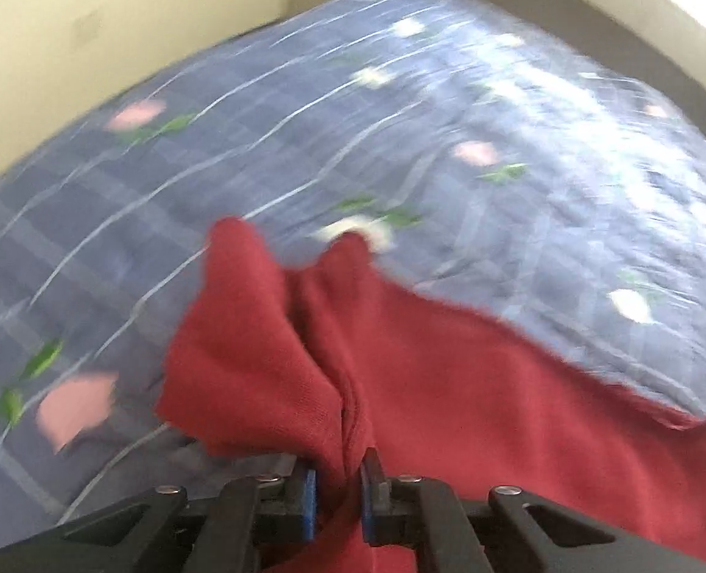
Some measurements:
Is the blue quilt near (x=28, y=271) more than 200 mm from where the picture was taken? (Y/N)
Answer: Y
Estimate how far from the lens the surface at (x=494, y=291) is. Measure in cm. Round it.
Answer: About 36 cm from the camera.
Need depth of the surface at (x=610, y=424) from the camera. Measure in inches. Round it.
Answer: The camera is 12 in from the surface at (x=610, y=424).
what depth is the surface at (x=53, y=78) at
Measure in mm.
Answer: I'd estimate 913 mm.
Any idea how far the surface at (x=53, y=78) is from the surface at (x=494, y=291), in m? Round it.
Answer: Roughly 1.19 m.
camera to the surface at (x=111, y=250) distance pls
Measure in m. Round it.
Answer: Approximately 0.28 m.
